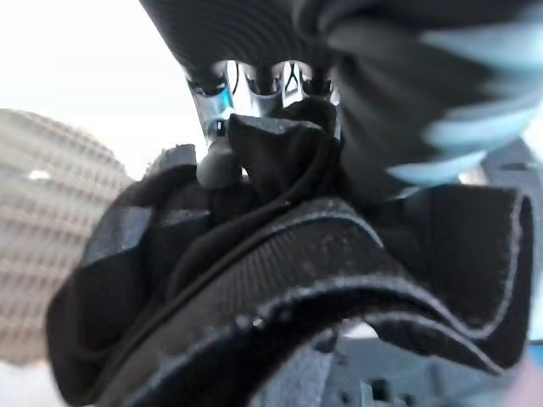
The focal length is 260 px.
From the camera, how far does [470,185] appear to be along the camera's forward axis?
0.229 feet

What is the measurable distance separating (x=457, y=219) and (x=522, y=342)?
32 mm

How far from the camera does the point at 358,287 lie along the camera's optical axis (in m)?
0.053

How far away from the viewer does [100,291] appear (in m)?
0.070

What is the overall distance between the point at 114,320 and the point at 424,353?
7.8cm

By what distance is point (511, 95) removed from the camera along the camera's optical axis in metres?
0.046

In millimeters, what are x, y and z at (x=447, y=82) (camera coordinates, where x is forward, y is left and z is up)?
(46, -29, 23)

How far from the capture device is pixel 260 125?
0.290 ft

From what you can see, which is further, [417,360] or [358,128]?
[417,360]

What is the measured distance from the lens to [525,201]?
66 millimetres

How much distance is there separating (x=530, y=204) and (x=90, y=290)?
114 mm

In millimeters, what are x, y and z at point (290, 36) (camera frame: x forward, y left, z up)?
(64, -3, 44)

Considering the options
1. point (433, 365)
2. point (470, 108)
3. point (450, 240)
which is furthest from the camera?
point (433, 365)

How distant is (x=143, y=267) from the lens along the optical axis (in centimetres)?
7.5

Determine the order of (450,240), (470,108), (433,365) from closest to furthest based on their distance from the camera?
(470,108), (450,240), (433,365)

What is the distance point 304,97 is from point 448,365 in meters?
0.131

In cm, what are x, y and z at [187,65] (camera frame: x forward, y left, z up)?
(8.1, 2.7, 4.6)

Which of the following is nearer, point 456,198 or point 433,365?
point 456,198

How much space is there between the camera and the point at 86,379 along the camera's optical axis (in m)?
0.063

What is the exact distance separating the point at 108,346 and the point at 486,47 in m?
0.097

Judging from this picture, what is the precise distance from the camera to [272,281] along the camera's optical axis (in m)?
0.052

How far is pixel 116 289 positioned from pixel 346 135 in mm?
72
